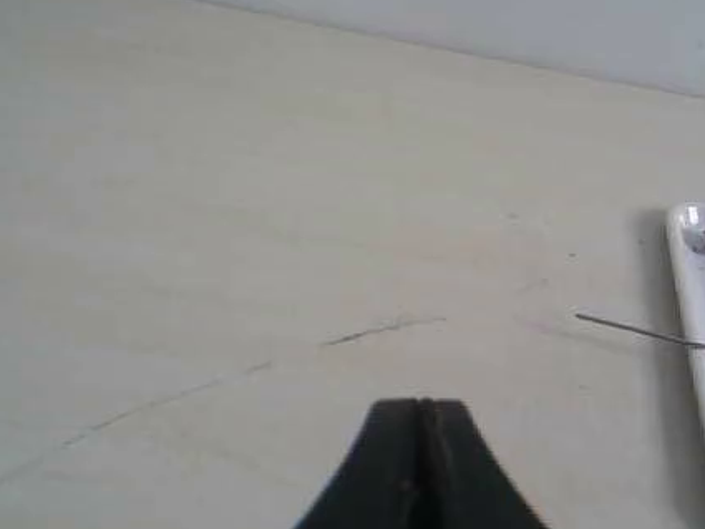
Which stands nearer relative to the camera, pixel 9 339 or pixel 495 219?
pixel 9 339

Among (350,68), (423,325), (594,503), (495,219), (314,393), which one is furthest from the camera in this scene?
(350,68)

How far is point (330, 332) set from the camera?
1.256 feet

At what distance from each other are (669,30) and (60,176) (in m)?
0.473

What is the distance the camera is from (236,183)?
0.467 metres

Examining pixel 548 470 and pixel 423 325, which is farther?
pixel 423 325

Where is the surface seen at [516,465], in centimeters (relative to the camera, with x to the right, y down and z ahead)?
(6.8, 8.3, 33.6)

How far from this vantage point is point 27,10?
1.964 ft

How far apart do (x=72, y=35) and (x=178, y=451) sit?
1.203 feet

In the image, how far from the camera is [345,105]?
559 mm

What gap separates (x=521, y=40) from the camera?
0.660 m

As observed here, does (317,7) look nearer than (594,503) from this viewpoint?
No

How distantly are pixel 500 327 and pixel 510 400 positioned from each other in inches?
1.86

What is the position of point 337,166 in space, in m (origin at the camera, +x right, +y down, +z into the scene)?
(-0.009, -0.060, 0.497)

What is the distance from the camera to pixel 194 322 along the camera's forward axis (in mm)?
376

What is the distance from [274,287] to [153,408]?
0.295ft

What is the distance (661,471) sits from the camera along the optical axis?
0.344 m

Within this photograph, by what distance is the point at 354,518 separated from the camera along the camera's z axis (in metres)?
0.084

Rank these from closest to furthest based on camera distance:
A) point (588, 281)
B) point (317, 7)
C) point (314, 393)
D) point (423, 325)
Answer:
point (314, 393), point (423, 325), point (588, 281), point (317, 7)

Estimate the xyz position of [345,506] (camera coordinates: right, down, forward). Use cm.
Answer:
(-0.1, 2.5, 8.6)

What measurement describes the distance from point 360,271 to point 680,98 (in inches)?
15.08

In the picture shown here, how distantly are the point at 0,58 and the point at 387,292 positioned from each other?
30.8 centimetres

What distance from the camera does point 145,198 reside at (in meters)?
0.444
